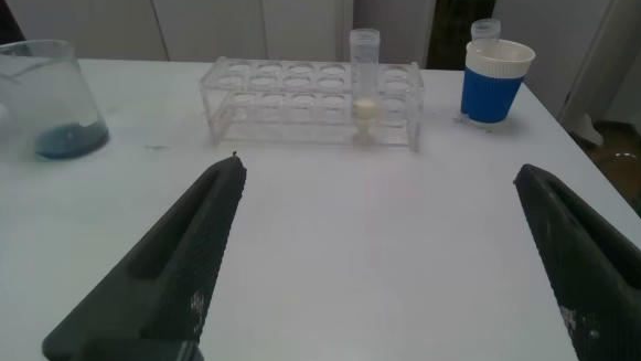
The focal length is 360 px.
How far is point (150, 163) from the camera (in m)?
0.38
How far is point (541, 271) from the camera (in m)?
0.29
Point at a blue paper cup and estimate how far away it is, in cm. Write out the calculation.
Location: (493, 77)
Edge pixels: (493, 124), (502, 39)
Span in pixels = √((502 − 493)² + (124 − 39)²) = 85 px
Real span ≈ 10.1 cm
Distance = focal length × real span ÷ span in pixels = 360 × 10.1 ÷ 85 = 42.8 cm
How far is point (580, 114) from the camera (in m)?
1.66
